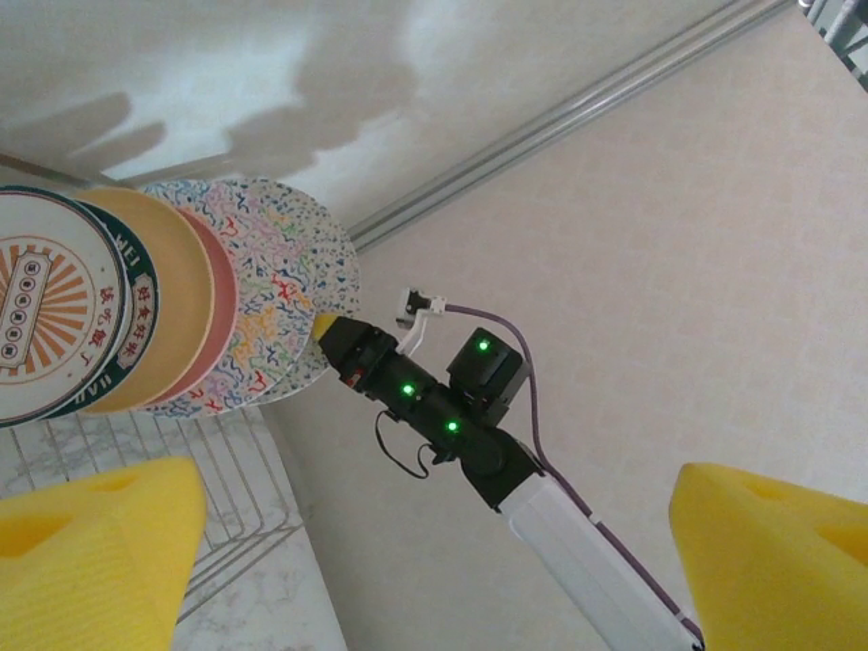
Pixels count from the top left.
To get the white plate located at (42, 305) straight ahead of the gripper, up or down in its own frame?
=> down
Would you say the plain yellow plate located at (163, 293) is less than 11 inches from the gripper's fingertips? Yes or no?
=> no
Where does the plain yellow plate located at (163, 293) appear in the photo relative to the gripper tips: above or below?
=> above
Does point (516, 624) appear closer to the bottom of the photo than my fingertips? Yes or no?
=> yes
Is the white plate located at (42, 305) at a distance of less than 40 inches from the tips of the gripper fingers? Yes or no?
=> yes
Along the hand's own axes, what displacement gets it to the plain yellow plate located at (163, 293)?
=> left by 9.1 inches, down by 4.9 inches, forward by 12.8 inches
